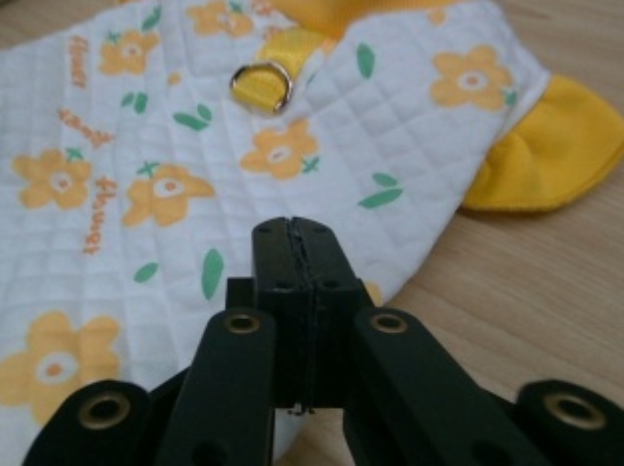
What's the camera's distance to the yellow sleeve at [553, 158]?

About 14.6cm

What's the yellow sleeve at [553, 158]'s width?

About 3.0cm

